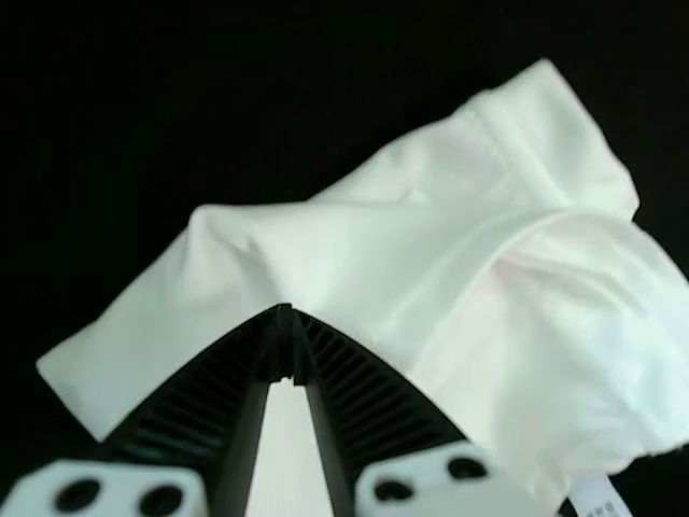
| pixel (222,400) / pixel (245,139) distance (inches) | 3.5 |
| measured depth of pixel (258,194) (inches) | 6.1 |
| pixel (258,194) to pixel (335,67) dist (inches) | 1.8 |
